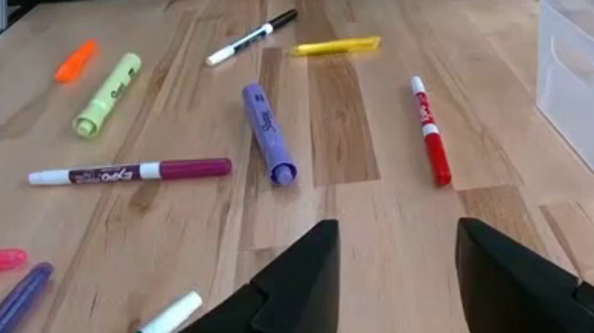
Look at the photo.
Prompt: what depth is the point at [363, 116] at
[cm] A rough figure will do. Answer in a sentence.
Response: In camera coordinates, the point at [363, 116] has a depth of 38cm.

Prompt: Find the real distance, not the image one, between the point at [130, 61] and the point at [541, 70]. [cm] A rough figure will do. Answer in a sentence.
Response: The real-world distance between the point at [130, 61] and the point at [541, 70] is approximately 36cm.

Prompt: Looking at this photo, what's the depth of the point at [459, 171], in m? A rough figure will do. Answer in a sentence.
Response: From the viewpoint of this photo, the point at [459, 171] is 0.31m away.

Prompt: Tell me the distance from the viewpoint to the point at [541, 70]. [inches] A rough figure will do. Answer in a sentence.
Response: Measured from the camera, the point at [541, 70] is 13in away.

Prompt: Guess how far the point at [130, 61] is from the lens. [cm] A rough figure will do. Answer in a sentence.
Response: The range from the camera to the point at [130, 61] is 48cm.

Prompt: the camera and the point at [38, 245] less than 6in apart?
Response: no

